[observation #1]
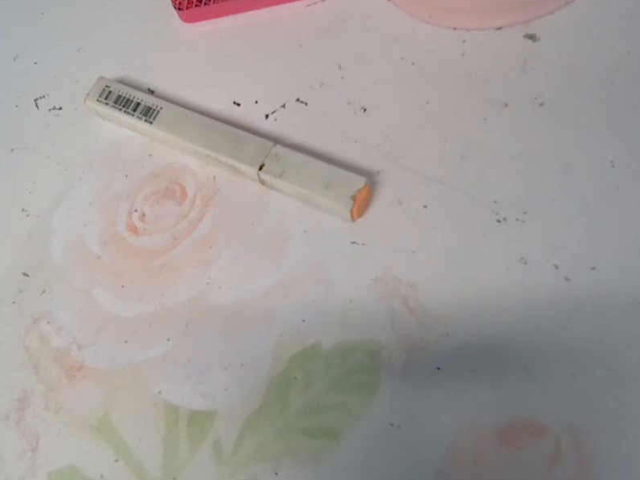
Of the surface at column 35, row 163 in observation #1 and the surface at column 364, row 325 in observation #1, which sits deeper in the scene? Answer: The surface at column 35, row 163 in observation #1 is the farther one.
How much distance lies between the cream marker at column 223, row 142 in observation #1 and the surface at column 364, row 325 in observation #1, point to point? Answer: About 85 mm.
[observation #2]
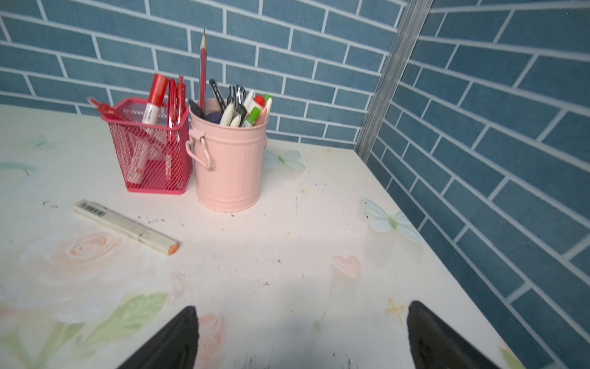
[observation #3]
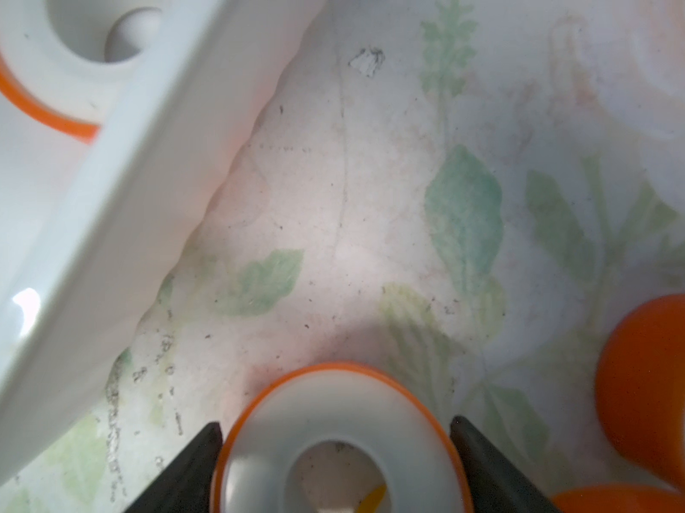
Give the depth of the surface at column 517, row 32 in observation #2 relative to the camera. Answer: It's about 282 mm away.
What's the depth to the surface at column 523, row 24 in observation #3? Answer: Roughly 117 mm from the viewpoint.
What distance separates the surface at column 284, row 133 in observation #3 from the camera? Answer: I'd say 108 mm.
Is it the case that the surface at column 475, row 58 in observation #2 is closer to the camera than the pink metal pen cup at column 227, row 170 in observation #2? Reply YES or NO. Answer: NO
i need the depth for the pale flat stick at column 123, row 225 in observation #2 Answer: Somewhere near 240 mm.
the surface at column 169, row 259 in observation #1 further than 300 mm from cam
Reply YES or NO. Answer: NO
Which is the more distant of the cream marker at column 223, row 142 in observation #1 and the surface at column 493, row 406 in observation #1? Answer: The cream marker at column 223, row 142 in observation #1 is the farther one.
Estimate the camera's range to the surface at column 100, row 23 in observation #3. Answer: It's 92 mm away.
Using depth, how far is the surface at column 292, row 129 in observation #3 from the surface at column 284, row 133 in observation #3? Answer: roughly 3 mm
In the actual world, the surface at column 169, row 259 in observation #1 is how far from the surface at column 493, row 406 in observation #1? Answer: It's about 120 mm.
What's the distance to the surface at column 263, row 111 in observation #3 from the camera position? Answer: I'd say 107 mm.
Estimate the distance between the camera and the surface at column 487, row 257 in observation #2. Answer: It's roughly 295 mm from the lens.
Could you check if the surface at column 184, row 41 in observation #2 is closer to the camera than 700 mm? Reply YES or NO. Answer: YES
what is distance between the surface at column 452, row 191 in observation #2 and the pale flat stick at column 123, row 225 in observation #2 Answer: approx 474 mm
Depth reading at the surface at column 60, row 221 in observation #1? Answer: It's about 219 mm away.
